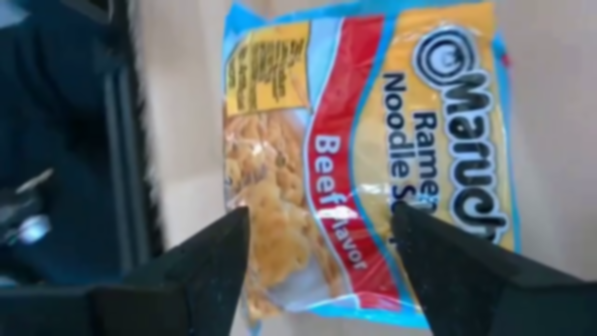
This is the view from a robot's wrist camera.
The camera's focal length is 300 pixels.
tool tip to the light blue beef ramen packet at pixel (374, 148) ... 0.03 meters.
